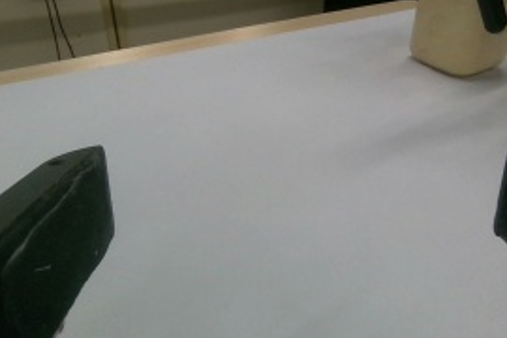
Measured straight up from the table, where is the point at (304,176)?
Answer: 0.0 cm
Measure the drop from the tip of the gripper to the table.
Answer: 10.8 cm
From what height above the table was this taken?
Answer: 17.5 cm
